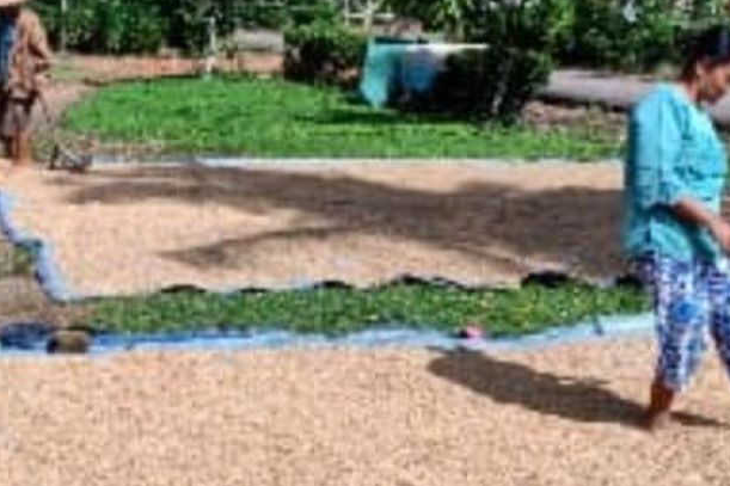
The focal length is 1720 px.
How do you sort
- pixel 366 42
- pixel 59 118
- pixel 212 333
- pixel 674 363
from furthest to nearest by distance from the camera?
pixel 366 42
pixel 59 118
pixel 212 333
pixel 674 363

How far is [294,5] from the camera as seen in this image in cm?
2409

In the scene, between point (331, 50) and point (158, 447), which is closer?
point (158, 447)

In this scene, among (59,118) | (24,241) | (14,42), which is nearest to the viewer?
(24,241)

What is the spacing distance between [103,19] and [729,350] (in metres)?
23.5

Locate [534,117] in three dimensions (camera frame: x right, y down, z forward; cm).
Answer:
(183, -136, 1857)

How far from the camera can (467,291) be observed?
26.5ft

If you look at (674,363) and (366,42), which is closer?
(674,363)

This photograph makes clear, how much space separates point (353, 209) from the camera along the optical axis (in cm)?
1080

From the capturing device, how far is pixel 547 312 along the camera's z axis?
7.56m

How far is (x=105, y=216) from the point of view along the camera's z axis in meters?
10.4

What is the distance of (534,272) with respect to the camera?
8.79 meters

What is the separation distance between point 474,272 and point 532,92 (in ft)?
30.7

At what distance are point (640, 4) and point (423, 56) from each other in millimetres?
10371

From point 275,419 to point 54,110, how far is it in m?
12.5

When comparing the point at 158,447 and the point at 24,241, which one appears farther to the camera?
the point at 24,241

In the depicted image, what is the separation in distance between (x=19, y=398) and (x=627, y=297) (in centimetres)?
299

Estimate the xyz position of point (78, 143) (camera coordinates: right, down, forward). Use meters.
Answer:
(-2.41, -0.84, 14.76)

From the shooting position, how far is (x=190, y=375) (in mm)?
6501

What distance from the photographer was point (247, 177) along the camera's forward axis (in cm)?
1226

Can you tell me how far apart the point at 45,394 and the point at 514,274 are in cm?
319

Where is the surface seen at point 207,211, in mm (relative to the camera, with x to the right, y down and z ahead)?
(-953, -190, 10567)

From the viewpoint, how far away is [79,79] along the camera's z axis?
911 inches
